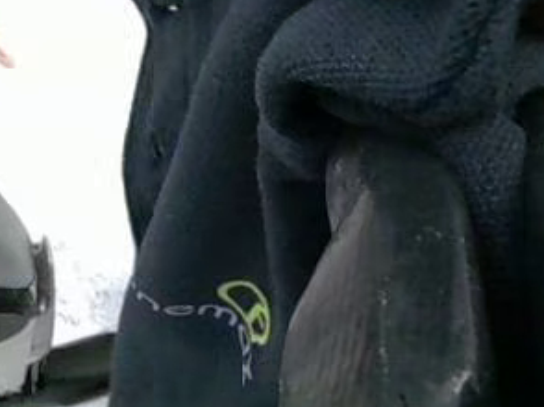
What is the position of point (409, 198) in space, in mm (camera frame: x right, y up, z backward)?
(12, 0, -62)

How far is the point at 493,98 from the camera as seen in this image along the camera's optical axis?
0.067 m

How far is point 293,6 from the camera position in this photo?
0.282 feet

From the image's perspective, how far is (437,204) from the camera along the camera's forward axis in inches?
2.43

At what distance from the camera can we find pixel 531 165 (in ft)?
0.216

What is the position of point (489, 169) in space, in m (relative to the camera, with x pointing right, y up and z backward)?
(0.020, 0.003, -0.066)

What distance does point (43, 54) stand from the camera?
110.0 cm

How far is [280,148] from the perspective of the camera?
0.294 feet

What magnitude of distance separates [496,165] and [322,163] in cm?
2.4

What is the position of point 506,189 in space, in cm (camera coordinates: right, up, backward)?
(2.1, 0.1, -6.6)

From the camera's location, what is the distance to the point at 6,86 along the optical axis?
3.529 feet

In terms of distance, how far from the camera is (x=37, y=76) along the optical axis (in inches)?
42.68

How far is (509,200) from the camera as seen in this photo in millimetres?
65
